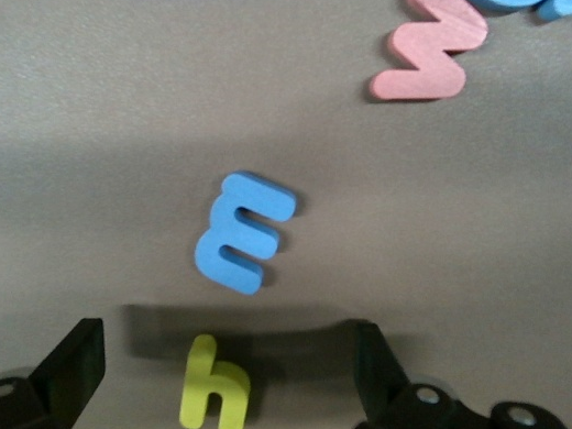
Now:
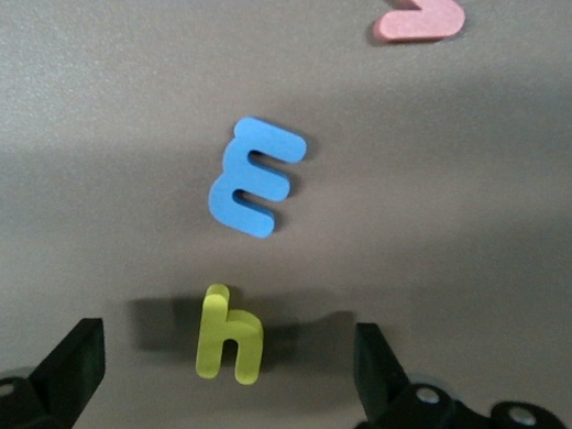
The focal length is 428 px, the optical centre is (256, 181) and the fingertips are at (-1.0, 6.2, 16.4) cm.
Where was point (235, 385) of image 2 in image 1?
out of view
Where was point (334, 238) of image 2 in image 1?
[326, 290]
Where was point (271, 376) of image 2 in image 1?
[258, 424]
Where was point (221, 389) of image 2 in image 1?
out of view
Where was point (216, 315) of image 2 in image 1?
[200, 367]
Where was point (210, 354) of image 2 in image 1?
[194, 406]
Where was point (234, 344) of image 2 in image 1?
[219, 398]
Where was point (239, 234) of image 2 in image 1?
[225, 289]
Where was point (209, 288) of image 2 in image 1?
[195, 338]
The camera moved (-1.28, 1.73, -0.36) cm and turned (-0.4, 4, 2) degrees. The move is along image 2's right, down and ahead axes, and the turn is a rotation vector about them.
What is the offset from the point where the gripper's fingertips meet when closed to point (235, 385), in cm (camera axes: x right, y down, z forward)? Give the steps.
In image 1: out of view, so can't triangulate
Depth by eye: about 16.2 cm
Right of the camera = (x - centre x) * depth / focal length = (235 - 256) * 16.2 / 428 = -0.8 cm
Down from the camera = (y - centre y) * depth / focal length = (385 - 181) * 16.2 / 428 = 7.7 cm
From the fingertips = (right, down, depth) - fingertips = (-0.8, 7.7, 16.2) - (-1.0, 6.2, 16.4) = (0.2, 1.5, -0.2) cm
Between the fingers? maybe
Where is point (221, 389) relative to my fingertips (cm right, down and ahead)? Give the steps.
In image 1: out of view, so can't triangulate
Depth by eye: about 16.2 cm
Right of the camera = (x - centre x) * depth / focal length = (221 - 256) * 16.2 / 428 = -1.3 cm
Down from the camera = (y - centre y) * depth / focal length = (389 - 181) * 16.2 / 428 = 7.9 cm
From the fingertips = (right, down, depth) - fingertips = (-1.3, 7.9, 16.2) - (-1.0, 6.2, 16.4) = (-0.3, 1.7, -0.2) cm
Between the fingers? maybe
